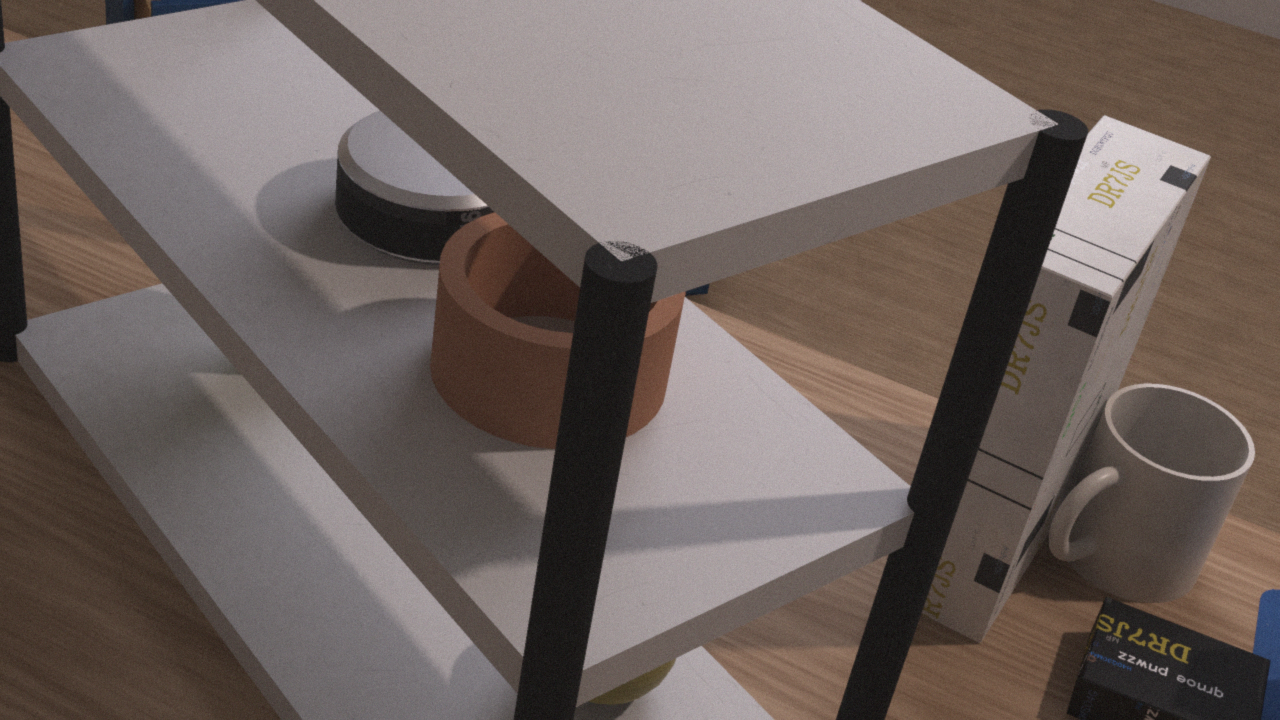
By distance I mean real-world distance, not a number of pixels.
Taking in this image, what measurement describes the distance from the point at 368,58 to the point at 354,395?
0.166 meters

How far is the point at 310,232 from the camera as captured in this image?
2.432ft

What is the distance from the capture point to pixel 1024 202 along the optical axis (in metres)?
0.567

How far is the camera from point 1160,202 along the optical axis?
0.810 metres

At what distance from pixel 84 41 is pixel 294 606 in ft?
0.975

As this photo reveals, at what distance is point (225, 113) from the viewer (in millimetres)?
810

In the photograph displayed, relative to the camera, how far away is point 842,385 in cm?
102.3

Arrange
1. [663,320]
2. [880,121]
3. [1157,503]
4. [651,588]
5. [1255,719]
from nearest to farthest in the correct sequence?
[880,121]
[651,588]
[663,320]
[1255,719]
[1157,503]

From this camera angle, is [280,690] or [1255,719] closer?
[280,690]

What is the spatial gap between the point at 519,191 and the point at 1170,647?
502 mm

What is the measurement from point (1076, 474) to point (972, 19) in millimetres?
2922

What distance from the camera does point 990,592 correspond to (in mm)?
846

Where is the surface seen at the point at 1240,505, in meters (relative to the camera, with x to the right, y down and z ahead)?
(0.870, 0.211, 2.491)

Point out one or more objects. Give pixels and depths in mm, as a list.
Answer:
- mug (1147, 504): 873 mm

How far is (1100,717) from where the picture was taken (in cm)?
82.7

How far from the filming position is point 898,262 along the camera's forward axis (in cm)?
288.0

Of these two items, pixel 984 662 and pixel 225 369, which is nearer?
pixel 984 662

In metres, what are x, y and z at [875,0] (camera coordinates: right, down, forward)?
(0.509, -0.776, 3.714)
